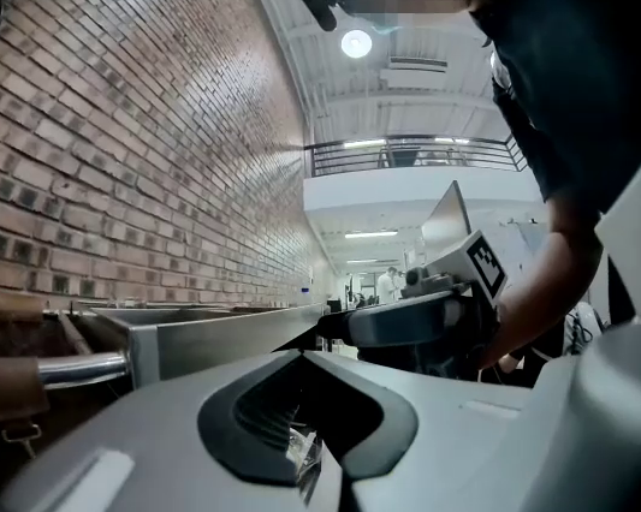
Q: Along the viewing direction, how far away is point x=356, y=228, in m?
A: ~3.98 m.
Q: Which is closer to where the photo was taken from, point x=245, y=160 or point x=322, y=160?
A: Point x=245, y=160.
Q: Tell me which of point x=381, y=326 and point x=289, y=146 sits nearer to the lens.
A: Point x=381, y=326.
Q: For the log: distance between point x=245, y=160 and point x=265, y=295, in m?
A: ~1.03 m.
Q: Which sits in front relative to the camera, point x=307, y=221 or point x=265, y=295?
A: Point x=265, y=295.
